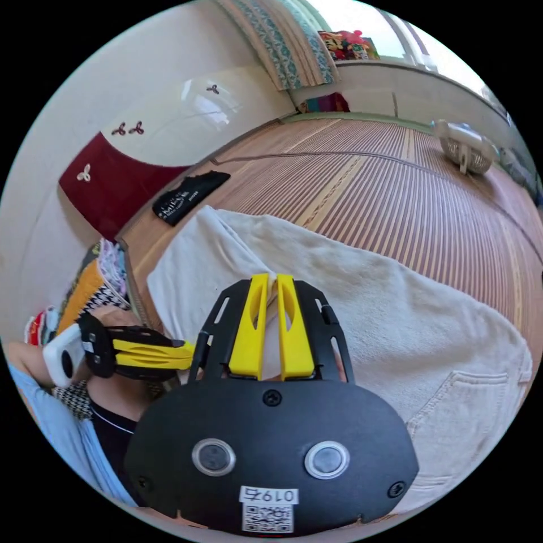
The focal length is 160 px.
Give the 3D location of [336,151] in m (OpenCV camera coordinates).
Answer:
(0.264, -0.514, 0.512)

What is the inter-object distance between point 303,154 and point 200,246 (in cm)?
62.2

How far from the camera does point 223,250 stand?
0.31 meters

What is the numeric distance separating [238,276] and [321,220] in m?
0.21

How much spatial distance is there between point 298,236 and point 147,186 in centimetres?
118.5

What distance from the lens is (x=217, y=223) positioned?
36.5 centimetres

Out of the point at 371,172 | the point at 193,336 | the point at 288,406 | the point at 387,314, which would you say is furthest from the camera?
the point at 371,172

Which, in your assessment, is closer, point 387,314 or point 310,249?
point 387,314

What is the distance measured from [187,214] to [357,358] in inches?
31.50

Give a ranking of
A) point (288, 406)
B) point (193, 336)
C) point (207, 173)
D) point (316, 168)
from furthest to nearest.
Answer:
1. point (207, 173)
2. point (316, 168)
3. point (193, 336)
4. point (288, 406)

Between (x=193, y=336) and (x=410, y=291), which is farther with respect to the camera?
(x=193, y=336)

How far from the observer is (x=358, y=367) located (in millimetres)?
160

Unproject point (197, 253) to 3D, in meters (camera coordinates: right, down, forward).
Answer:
(-0.181, -0.051, 0.353)

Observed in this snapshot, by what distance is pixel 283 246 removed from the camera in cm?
28.3

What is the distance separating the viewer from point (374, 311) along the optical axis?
0.18 metres

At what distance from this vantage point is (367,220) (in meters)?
0.29

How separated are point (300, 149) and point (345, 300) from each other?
80.5 cm

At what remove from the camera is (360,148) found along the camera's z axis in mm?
478

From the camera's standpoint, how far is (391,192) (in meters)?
0.30

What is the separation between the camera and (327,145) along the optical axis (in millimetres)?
585

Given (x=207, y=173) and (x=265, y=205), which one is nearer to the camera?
(x=265, y=205)

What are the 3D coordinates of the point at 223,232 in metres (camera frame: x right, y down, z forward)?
(-0.110, -0.094, 0.334)

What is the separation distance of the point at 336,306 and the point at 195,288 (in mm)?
265
